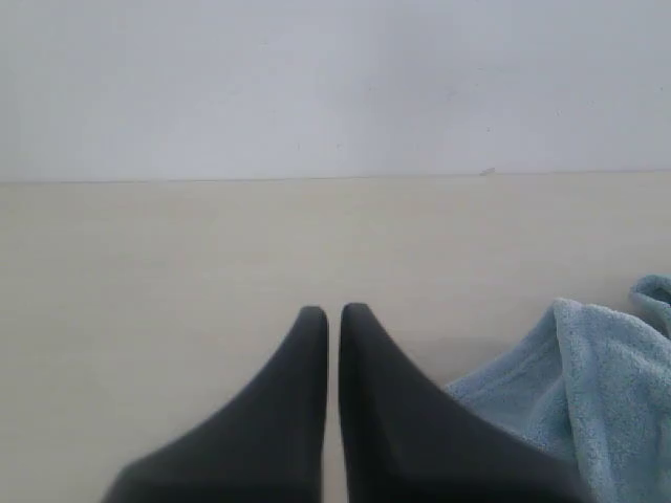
| the towel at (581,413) offset from gripper (L/R) (centimetres; positive means left) | -16.0 |
| vertical error from the gripper's centerline to the towel, wrist view (centimetres; positive means up) | -16.1 |
| the towel ahead of fingertips along the gripper's pointing direction (centimetres) | 17.6 |
